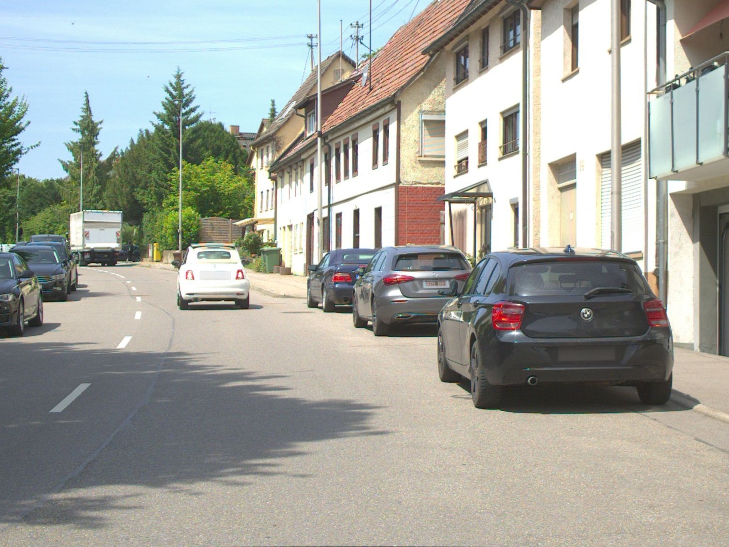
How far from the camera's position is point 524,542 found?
7976 millimetres

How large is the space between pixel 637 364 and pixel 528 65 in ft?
74.2

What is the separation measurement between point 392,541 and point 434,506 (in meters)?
1.13

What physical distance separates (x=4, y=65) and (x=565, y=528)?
124 ft

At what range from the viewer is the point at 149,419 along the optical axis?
13880 millimetres

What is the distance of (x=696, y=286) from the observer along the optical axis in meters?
23.6

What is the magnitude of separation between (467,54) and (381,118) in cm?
571

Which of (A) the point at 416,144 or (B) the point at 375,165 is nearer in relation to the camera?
(A) the point at 416,144

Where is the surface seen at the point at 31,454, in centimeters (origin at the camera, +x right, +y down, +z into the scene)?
(-248, 134, 1158)

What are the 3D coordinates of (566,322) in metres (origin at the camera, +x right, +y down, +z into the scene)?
(1.74, 0.41, 13.44)

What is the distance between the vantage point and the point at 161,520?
8.90m

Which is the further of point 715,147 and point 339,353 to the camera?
point 339,353

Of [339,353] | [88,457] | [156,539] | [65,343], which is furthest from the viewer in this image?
[65,343]

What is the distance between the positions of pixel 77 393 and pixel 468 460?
20.8 feet

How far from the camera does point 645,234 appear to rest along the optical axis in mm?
26127

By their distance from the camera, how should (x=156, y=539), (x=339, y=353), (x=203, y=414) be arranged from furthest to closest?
1. (x=339, y=353)
2. (x=203, y=414)
3. (x=156, y=539)

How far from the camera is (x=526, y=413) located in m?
13.9

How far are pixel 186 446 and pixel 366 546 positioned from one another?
424 centimetres

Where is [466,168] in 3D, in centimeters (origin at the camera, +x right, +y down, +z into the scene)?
(277, -280, 4219)

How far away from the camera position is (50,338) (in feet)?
85.5

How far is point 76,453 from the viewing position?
11.6 meters

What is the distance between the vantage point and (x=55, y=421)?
13.7 metres
